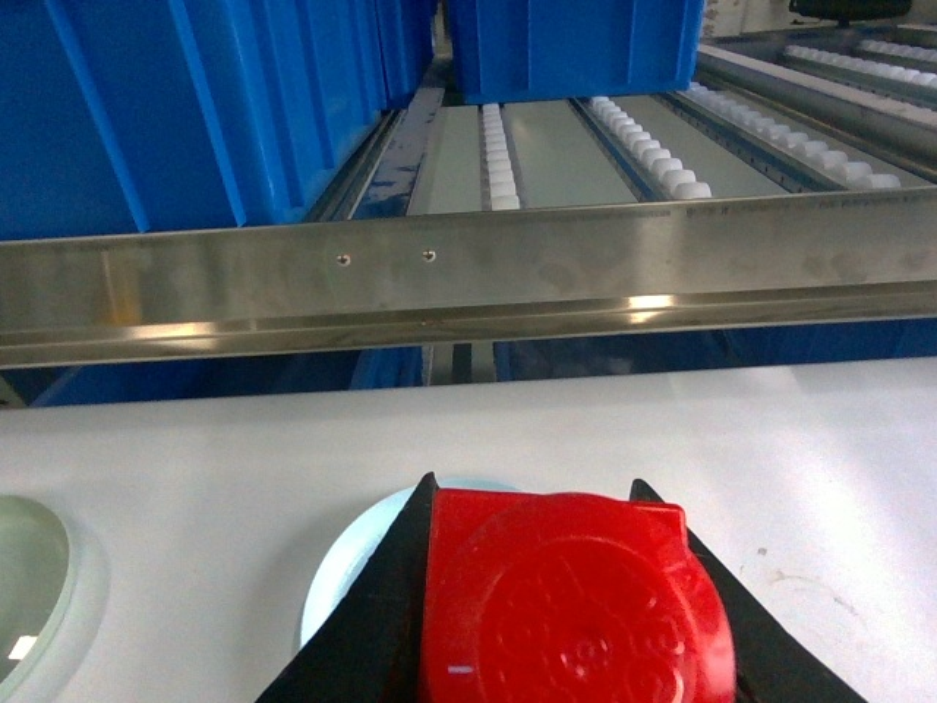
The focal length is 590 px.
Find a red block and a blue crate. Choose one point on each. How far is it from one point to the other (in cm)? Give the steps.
Red block: pixel (567, 596), depth: about 6.2 cm
Blue crate: pixel (521, 50), depth: about 75.7 cm
Difference in the image plane: about 43.3 cm
Depth difference = 75.7 - 6.2 = 69.5 cm
Total distance = sqrt(difference in the image plane^2 + depth difference^2) = sqrt(43.3^2 + 69.5^2) = 81.9 cm
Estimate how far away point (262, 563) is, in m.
0.392
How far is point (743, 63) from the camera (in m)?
0.876
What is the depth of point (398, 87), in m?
0.743
